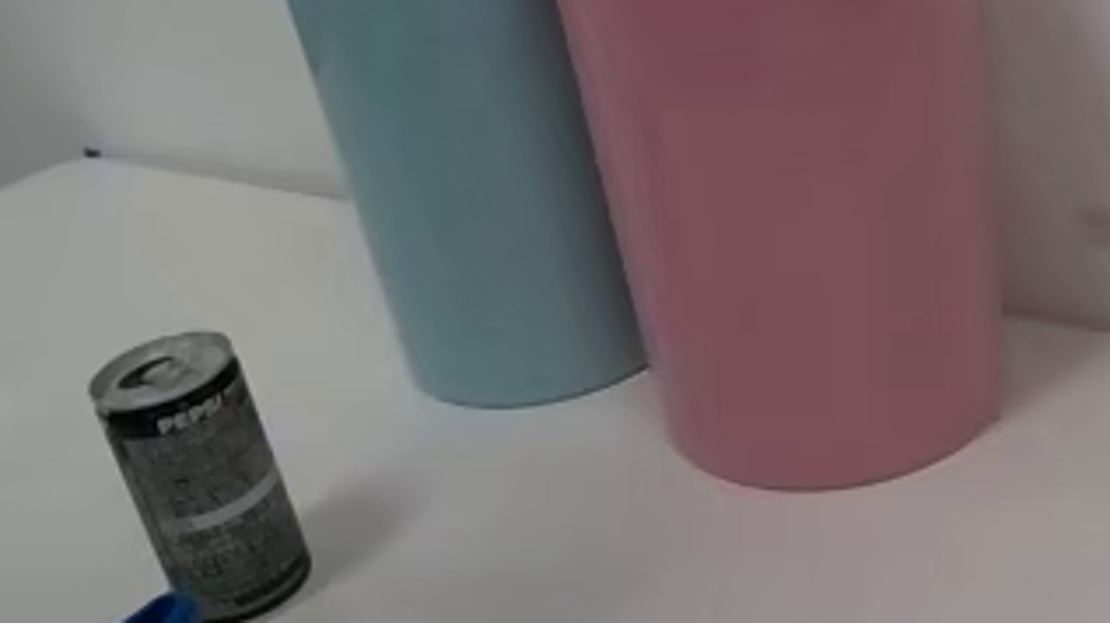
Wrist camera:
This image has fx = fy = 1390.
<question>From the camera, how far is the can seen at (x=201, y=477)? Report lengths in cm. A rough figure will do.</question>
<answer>About 50 centimeters from the camera.</answer>
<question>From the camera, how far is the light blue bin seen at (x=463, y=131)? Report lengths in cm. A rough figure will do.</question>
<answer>About 58 centimeters from the camera.</answer>
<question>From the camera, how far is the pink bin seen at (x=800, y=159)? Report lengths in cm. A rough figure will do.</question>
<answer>About 48 centimeters from the camera.</answer>
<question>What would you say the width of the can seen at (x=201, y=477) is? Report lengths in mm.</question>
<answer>Looks like 52 millimeters.</answer>
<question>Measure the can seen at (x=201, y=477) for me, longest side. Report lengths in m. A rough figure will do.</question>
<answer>0.11 meters.</answer>
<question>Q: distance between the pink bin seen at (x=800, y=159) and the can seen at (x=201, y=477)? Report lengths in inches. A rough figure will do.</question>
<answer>Estimated: 10 inches.</answer>
